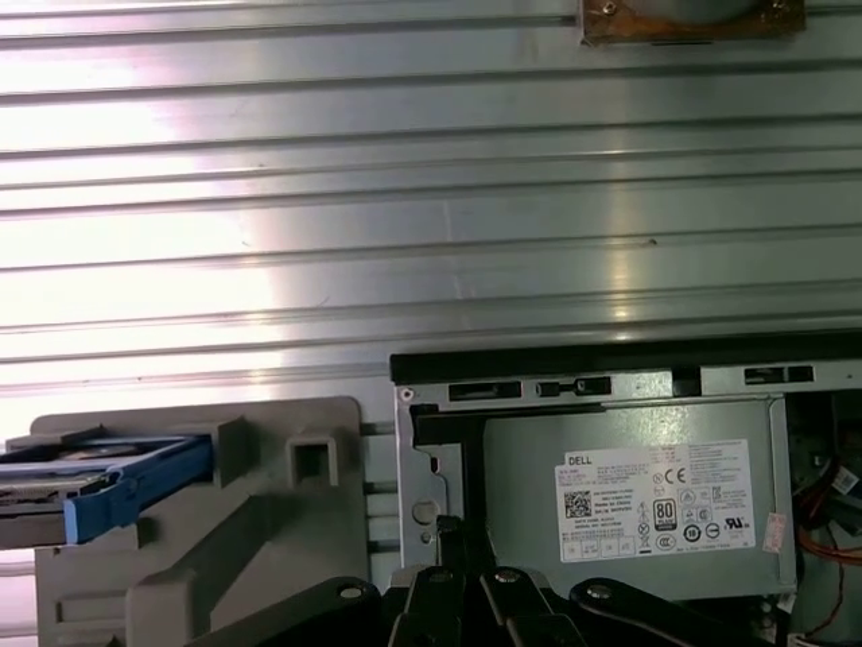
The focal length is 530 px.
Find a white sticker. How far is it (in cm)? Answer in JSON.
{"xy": [666, 499], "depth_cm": 20.6}
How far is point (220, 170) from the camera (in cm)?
36.4
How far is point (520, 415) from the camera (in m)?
0.201
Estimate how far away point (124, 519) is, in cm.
22.0
